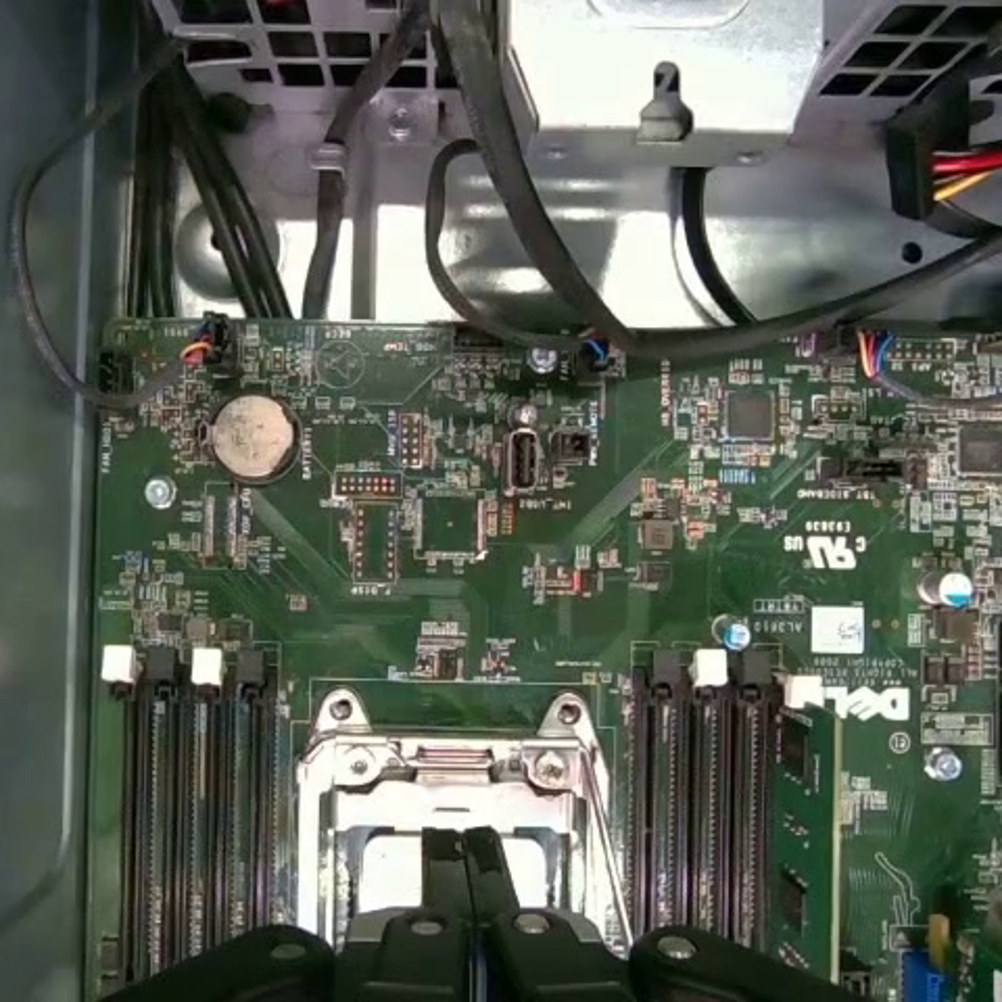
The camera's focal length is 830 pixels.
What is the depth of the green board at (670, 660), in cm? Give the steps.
Real size ≈ 20.8 cm
Endpoints: (141, 655), (999, 664)
Apparent size = √((999 - 141)² + (664 - 655)²) = 858 px
Distance = focal length × real size / apparent size = 830 × 20.8 / 858 = 20.1 cm
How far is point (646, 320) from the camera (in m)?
0.219
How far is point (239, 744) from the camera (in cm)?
20.2
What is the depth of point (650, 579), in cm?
20.4
